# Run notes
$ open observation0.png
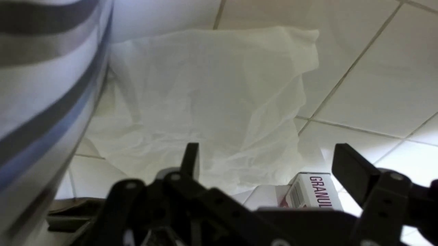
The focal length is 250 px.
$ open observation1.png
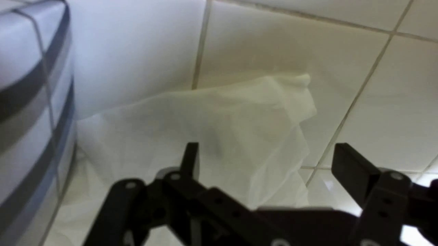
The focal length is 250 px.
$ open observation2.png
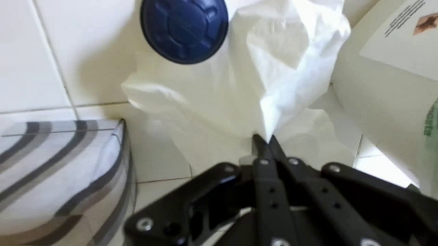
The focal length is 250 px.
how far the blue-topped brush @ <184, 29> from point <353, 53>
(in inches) 6 inches.
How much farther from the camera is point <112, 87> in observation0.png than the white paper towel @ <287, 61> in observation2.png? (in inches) 2 inches.
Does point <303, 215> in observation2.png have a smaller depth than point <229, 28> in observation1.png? Yes.
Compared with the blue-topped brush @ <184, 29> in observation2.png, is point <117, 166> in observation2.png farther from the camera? Yes.
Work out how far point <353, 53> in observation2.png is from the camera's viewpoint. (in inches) 9 inches.
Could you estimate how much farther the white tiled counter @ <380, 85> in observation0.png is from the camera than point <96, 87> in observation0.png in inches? 2 inches.
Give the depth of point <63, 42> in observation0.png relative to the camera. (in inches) 4 inches.
